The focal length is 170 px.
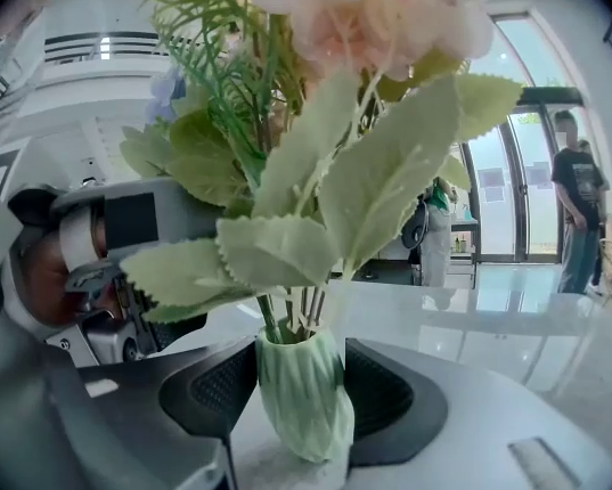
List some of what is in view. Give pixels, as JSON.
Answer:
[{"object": "ribbed green vase", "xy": [307, 381]}]

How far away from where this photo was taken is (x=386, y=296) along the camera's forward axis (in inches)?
13.98

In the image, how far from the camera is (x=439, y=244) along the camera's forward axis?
150.5 centimetres

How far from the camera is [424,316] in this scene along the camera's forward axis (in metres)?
0.256

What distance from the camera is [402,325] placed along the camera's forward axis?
0.248m

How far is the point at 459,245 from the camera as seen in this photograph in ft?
5.367

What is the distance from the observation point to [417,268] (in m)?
2.454

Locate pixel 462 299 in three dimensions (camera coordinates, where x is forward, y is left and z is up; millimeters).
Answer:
(273, -320, -106)

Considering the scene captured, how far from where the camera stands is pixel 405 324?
249mm

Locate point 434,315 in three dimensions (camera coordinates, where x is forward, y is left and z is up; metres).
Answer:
(0.250, -0.229, -0.121)

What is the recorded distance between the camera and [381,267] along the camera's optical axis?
2.949m
